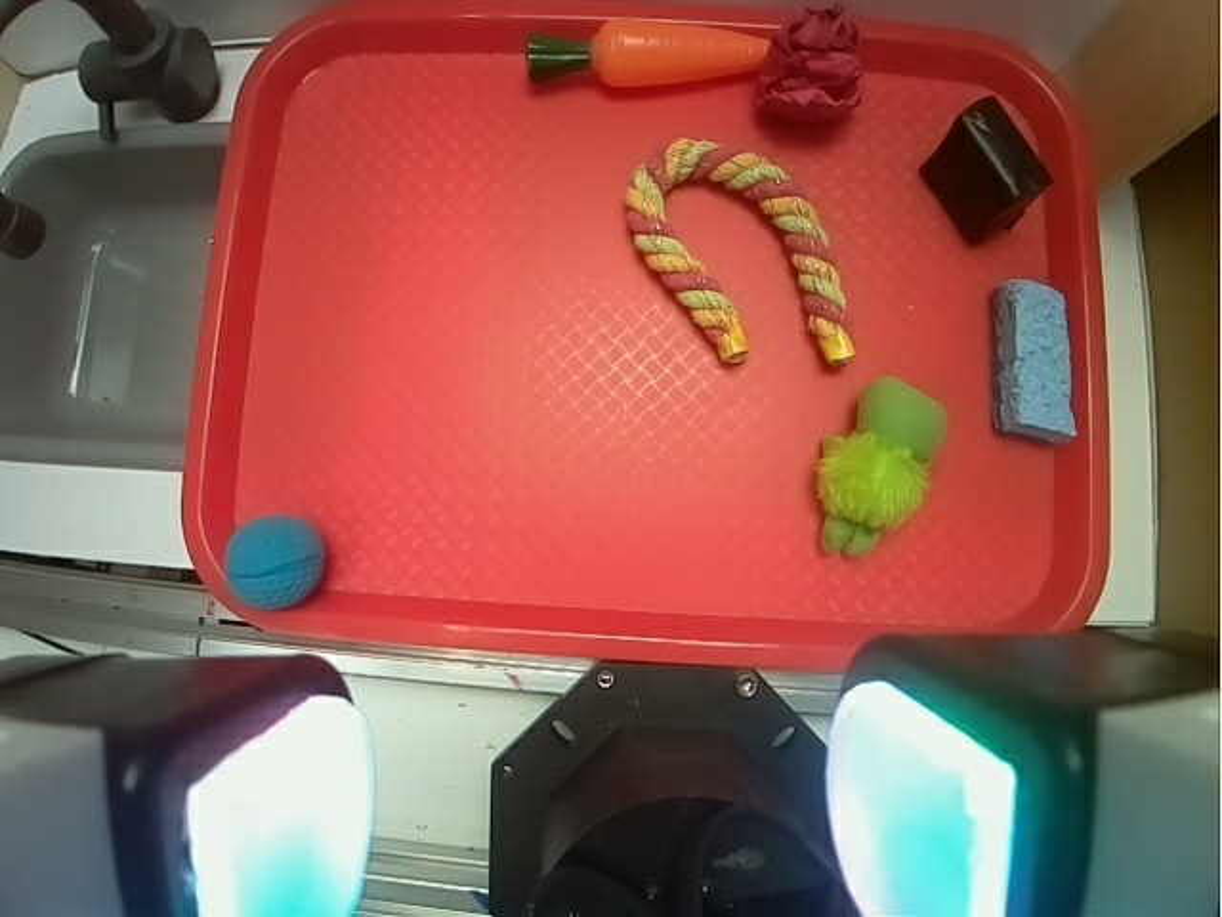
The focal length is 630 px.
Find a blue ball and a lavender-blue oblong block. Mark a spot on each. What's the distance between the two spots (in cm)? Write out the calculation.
Blue ball: pixel (277, 562), depth ≈ 25.6 cm
Lavender-blue oblong block: pixel (1033, 358), depth ≈ 26.3 cm
Difference in the image plane ≈ 33.4 cm
Depth difference = 26.3 - 25.6 = 0.7 cm
Straight-line distance = √(difference in the image plane² + depth difference²) = √(33.4² + 0.7²) = 33.4 cm
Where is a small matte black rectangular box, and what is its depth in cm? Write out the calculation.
Position in the image: (986, 169)
Edges: (940, 202), (1026, 140)
Size in pixels = √((1026 - 940)² + (202 - 140)²) = 106 px
Physical size ≈ 4.5 cm
Depth = focal length × physical size / size in pixels = 630 × 4.5 / 106 = 26.7 cm
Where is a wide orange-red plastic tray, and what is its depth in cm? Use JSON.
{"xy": [478, 476], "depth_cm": 28.9}
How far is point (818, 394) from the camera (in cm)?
28.6
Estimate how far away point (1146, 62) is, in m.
0.234
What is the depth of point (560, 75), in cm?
29.6
